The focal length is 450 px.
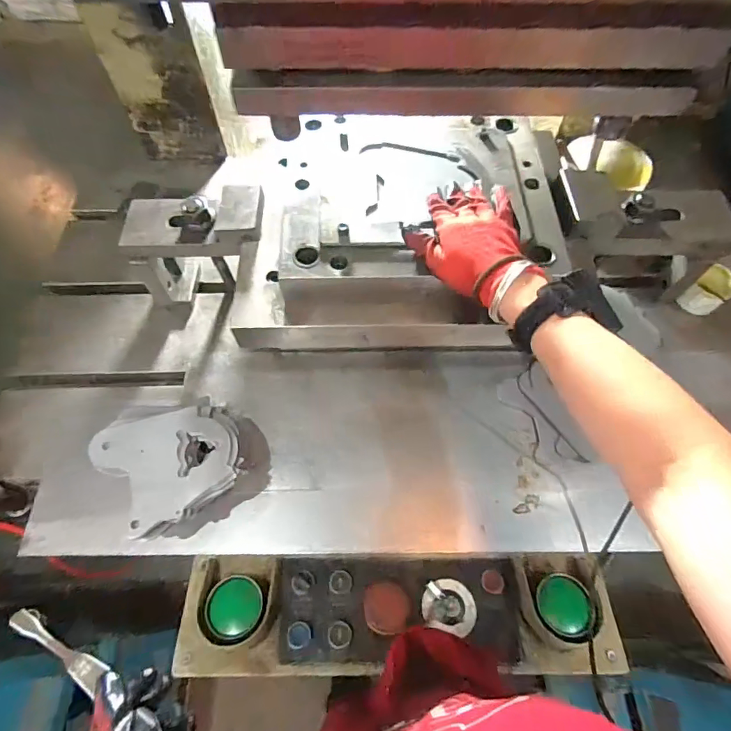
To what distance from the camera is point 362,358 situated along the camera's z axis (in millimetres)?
642

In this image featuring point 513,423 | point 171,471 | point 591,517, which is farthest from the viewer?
point 513,423

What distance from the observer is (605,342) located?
348 millimetres

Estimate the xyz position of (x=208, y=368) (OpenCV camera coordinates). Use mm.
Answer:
(-224, 4, 636)

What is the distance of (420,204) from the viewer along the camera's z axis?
51.7 cm

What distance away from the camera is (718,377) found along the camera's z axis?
2.219 ft

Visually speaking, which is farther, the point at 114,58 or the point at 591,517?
the point at 114,58

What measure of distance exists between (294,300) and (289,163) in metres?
0.190

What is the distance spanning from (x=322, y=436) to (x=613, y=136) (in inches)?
17.84

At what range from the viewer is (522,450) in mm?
589

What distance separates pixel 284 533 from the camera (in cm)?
55.4

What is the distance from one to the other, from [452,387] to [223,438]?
307 millimetres

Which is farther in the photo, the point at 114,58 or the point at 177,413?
the point at 114,58

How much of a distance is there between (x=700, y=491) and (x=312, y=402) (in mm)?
447

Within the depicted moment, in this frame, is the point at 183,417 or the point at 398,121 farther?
the point at 398,121

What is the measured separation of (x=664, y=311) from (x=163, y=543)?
787 mm

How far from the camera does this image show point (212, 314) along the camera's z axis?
0.684 m

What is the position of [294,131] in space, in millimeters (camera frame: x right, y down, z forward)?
(-56, -185, 354)

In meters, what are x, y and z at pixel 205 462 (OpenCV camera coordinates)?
(-0.178, 0.108, 0.498)

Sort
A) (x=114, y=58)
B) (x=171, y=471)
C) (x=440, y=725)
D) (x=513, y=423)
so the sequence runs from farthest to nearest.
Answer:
(x=114, y=58), (x=513, y=423), (x=171, y=471), (x=440, y=725)

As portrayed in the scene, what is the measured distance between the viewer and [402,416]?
60.9 cm

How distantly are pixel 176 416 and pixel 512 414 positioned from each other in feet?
1.406

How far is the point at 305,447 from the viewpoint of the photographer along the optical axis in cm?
59.7
